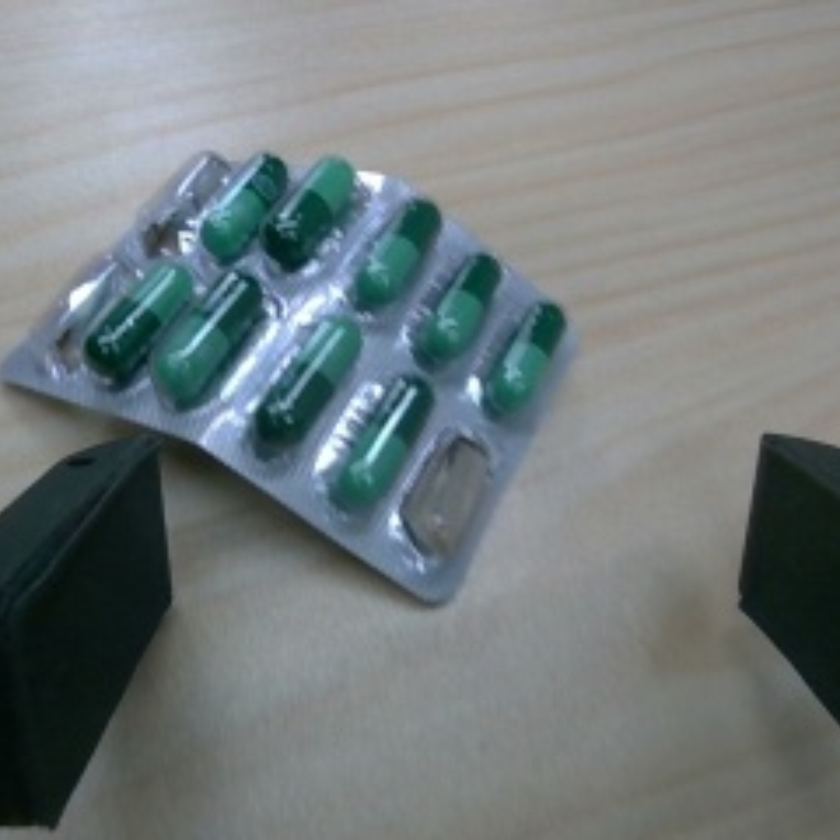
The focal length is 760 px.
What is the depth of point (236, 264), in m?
0.115
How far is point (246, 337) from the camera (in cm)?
10.6
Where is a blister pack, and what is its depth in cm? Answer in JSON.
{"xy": [295, 323], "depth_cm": 10.8}
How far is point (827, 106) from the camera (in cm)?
17.1
